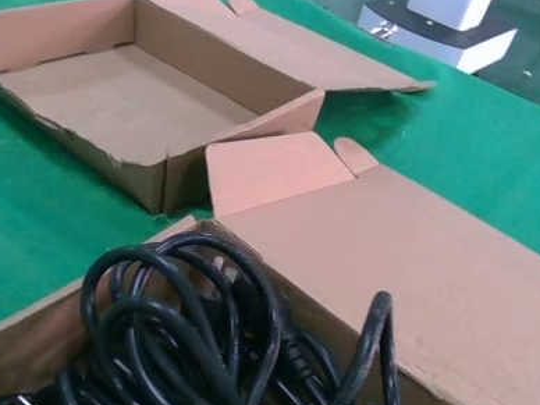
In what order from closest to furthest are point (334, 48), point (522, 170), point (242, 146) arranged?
point (242, 146)
point (522, 170)
point (334, 48)

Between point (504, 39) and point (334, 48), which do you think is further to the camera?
point (504, 39)

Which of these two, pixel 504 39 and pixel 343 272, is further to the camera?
pixel 504 39

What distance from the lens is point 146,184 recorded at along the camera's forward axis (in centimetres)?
35.5

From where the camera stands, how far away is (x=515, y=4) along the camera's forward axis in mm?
4014

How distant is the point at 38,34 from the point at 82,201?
21.3cm

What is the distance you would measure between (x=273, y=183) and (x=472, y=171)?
0.787 ft

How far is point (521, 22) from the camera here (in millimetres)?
3682

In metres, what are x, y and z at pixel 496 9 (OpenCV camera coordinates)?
(1.546, -1.323, 3.830)

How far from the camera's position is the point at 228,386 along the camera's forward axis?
206mm

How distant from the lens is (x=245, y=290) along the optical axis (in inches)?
10.45

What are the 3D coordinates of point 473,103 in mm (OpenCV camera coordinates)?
(235, -114, 643)

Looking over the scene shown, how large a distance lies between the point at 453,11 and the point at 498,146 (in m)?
2.046

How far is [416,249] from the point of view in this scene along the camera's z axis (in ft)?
1.222

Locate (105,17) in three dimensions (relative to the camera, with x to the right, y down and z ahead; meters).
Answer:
(-0.166, -0.186, 0.546)

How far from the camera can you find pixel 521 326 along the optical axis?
1.082 ft

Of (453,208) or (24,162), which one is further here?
(453,208)

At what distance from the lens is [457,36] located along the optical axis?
234.7 centimetres

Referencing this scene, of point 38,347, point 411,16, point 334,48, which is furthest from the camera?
point 411,16

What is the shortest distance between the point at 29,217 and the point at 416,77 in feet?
1.596

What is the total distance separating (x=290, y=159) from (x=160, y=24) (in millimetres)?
254

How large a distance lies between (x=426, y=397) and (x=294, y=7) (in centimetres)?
64.4

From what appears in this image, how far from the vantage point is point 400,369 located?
25.2 cm
